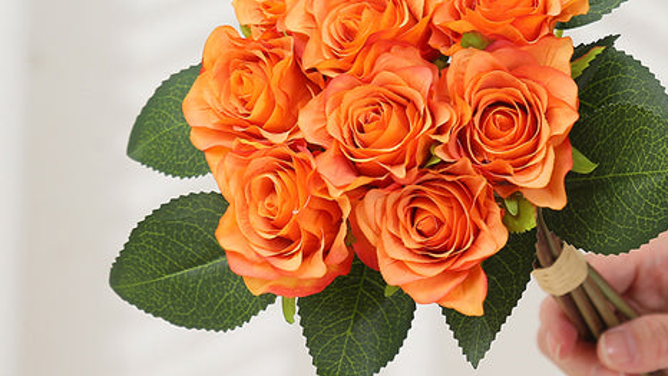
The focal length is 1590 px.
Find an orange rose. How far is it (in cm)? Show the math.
Pixel: (515, 116)
Edges: (498, 43), (535, 204)
Apparent span = sqrt((535 - 498)^2 + (204 - 43)^2) = 165 px
Real span ≈ 5.3 cm
Depth = focal length * real span / apparent span = 1590 * 5.3 / 165 = 51.1 cm
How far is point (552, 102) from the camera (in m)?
0.520
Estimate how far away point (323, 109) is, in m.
0.521
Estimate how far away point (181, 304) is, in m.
0.570
